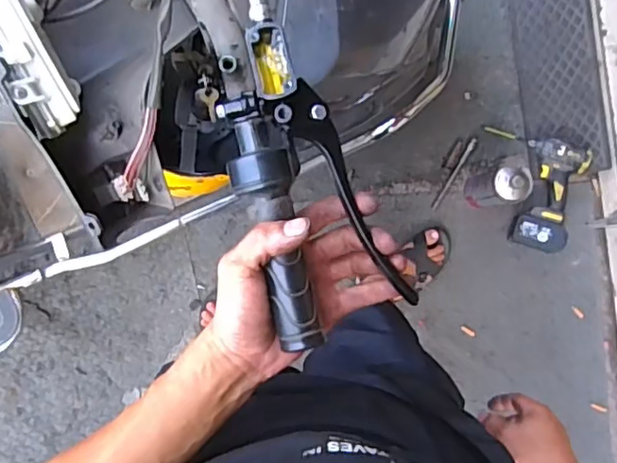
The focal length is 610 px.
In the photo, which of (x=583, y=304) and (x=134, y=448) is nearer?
(x=134, y=448)

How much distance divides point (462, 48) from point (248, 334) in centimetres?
127.3

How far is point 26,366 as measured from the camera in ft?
4.58

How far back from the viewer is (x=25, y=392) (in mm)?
1404

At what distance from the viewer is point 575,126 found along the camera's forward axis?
1503 mm

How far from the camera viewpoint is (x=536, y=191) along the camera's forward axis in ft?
4.95

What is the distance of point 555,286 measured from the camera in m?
1.52

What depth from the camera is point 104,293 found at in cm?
142.0

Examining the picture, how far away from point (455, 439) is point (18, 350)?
1.18 m

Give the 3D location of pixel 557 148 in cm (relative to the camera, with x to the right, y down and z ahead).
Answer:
(58.7, -19.5, 145.4)

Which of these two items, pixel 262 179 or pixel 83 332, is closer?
pixel 262 179

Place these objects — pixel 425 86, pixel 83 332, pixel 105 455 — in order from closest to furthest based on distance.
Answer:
pixel 105 455, pixel 425 86, pixel 83 332

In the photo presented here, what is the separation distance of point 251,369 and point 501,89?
4.167ft

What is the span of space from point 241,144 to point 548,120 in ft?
4.18

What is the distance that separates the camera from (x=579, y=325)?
1525mm

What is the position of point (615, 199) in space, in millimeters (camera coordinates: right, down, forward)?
(738, -76, 1486)

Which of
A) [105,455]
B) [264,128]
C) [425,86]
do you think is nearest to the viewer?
[105,455]

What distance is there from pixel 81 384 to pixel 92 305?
186 millimetres

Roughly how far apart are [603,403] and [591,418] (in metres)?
0.05

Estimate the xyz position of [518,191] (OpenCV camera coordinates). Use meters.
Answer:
(0.448, -0.086, 1.319)

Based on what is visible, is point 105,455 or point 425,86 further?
point 425,86

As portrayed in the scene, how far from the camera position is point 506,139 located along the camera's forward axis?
4.991ft

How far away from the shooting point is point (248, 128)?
17.00 inches
